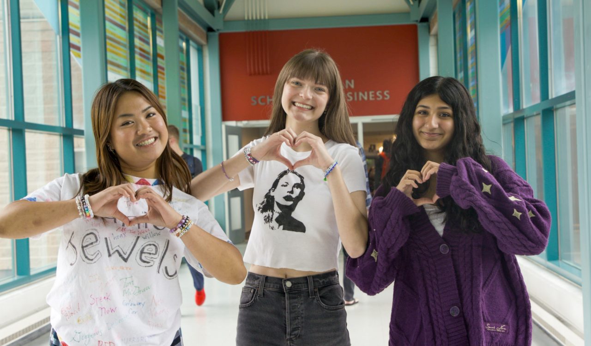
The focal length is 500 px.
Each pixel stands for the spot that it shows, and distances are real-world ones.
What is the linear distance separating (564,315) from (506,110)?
2650mm

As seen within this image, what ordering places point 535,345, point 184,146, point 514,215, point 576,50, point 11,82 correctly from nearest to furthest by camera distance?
point 514,215 < point 576,50 < point 535,345 < point 11,82 < point 184,146

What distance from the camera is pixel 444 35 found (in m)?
7.50

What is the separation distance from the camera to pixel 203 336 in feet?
13.5

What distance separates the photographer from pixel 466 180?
1360 millimetres

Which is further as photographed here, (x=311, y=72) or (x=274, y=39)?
(x=274, y=39)

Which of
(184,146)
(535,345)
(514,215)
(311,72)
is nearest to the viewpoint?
(514,215)

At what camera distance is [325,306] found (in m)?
1.64

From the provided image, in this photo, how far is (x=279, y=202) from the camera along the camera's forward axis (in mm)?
1687

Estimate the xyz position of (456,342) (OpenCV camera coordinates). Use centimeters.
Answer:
(46, 48, 143)

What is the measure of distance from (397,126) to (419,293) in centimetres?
54

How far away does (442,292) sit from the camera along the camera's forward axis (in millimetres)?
1458

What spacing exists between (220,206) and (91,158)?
492 cm

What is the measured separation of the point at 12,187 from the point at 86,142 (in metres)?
0.85

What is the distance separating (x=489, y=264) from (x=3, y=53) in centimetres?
414

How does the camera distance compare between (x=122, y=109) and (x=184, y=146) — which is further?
(x=184, y=146)

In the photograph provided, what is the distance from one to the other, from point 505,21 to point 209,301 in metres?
4.36

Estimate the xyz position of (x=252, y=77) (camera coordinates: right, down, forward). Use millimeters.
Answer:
(-826, -1854, 9766)

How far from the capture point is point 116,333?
4.25 ft

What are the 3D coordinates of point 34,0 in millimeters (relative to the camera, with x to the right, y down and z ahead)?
(-2398, -1591, 4645)

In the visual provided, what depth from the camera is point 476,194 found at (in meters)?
1.35

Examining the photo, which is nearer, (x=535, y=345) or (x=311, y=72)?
(x=311, y=72)

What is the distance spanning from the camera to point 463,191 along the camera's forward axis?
135cm
